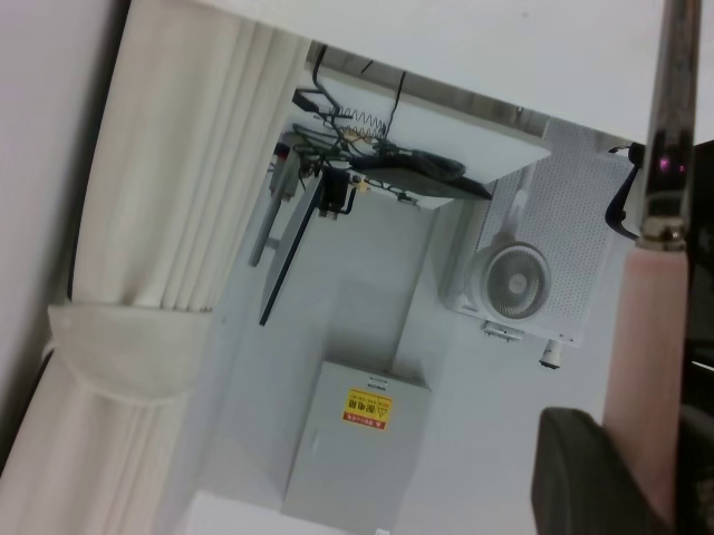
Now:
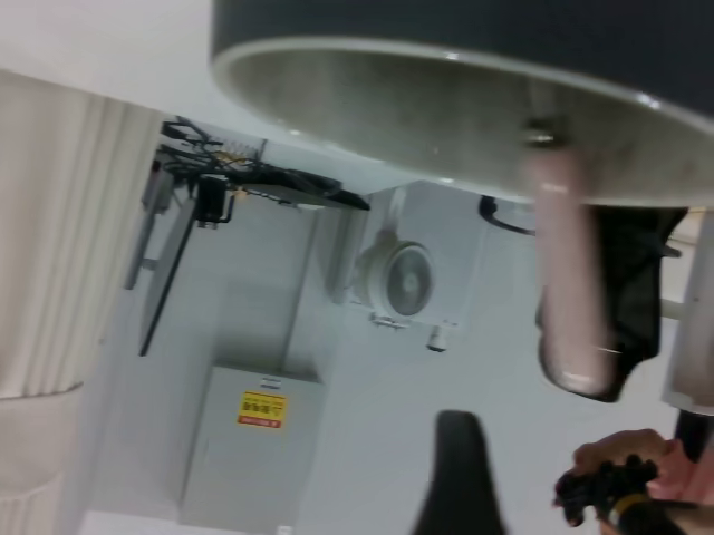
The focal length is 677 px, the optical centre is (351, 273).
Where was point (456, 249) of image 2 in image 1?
[579, 259]
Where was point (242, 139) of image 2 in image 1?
[372, 109]
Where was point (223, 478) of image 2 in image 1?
[325, 473]
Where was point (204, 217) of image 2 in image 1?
[326, 206]
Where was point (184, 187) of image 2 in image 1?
[310, 175]
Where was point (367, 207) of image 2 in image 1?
[489, 197]
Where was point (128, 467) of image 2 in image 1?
[236, 452]
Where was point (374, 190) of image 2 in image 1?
[499, 175]
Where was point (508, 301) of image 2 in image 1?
hidden
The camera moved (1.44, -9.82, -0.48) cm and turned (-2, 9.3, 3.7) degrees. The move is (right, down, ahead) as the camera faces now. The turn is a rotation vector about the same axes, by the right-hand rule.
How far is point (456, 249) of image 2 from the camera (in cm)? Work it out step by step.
Same point in image 1: (579, 259)
Lens distortion: small
Without the rotation = (579, 259) rotated by (2, -9.3, -3.7) degrees = (460, 226)
Parallax in y = 226 - 249 = -23 px
Pixels from centre = 226 - 273 = -47 px
Depth = (focal length * move down - pixels from centre * move ahead) / parallax = (677 * (-9.82) - (-47) * (-0.48)) / (-23) = (-6648.14 - 22.56) / (-23) = -6670.7 / (-23) = 290.0 cm
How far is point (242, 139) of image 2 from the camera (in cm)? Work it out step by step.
Same point in image 1: (372, 109)
Lens distortion: small
Without the rotation = (372, 109) rotated by (2, -9.3, -3.7) degrees = (250, 85)
Parallax in y = 85 - 139 = -54 px
Pixels from centre = 85 - 273 = -188 px
Depth = (focal length * move down - pixels from centre * move ahead) / parallax = (677 * (-9.82) - (-188) * (-0.48)) / (-54) = (-6648.14 - 90.24) / (-54) = -6738.38 / (-54) = 124.8 cm
